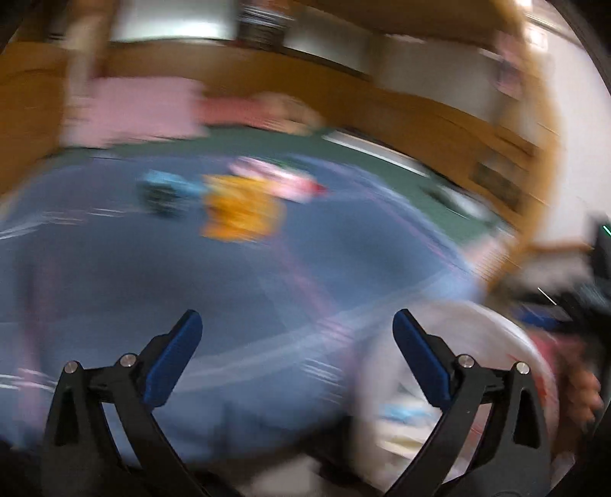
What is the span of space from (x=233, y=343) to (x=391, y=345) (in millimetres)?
170

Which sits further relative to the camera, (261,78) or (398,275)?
(261,78)

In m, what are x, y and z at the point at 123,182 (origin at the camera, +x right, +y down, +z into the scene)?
(-0.384, -0.143, 0.407)

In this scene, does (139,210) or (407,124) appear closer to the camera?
(139,210)

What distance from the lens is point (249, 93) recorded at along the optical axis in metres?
1.21

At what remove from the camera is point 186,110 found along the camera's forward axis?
746mm

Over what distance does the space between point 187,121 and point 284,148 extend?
15.70 inches

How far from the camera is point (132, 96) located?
61.3cm

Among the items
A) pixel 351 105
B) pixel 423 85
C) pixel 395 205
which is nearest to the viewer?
pixel 395 205

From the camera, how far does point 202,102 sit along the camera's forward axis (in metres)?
0.85

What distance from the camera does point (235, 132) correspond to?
35.90 inches

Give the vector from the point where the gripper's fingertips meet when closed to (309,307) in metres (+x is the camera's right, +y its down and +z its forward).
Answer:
(0.016, 0.035, 0.131)

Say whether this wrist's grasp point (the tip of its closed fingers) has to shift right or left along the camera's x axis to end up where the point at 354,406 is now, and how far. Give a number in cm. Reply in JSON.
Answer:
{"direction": "right", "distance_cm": 5.7}

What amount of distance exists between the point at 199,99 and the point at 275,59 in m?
0.68

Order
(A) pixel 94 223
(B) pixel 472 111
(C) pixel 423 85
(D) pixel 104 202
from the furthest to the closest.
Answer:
(C) pixel 423 85 > (B) pixel 472 111 > (D) pixel 104 202 > (A) pixel 94 223

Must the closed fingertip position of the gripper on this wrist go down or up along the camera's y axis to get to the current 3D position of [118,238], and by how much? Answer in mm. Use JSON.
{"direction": "up", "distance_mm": 47}

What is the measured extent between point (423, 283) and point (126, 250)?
0.45 metres

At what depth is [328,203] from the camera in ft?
1.60

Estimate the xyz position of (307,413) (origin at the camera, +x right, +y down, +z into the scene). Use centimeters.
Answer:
(1.0, 15.2, 17.3)

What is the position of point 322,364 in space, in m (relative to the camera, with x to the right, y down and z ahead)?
(0.027, 0.117, 0.211)

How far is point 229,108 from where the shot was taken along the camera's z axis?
3.055 feet

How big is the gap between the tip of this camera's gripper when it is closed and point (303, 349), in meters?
0.11

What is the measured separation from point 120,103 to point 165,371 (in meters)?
0.99

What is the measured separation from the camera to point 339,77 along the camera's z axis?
1.36 metres

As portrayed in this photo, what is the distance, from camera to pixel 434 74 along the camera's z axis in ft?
3.45

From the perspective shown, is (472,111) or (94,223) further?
(472,111)

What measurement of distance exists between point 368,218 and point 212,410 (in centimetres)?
43.6
